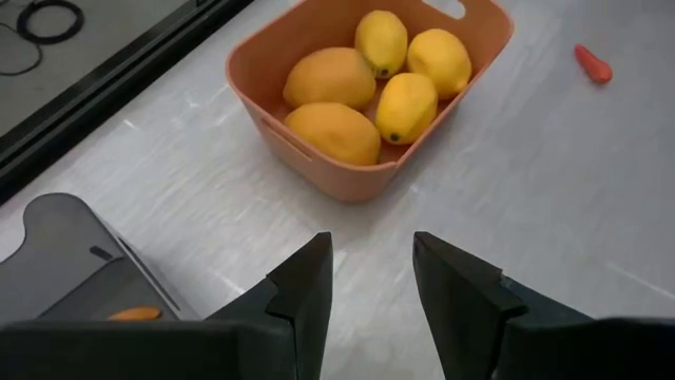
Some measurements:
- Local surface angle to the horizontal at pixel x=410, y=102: 6°
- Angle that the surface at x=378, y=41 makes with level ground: 23°
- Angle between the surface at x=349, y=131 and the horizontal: 17°
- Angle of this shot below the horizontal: 63°
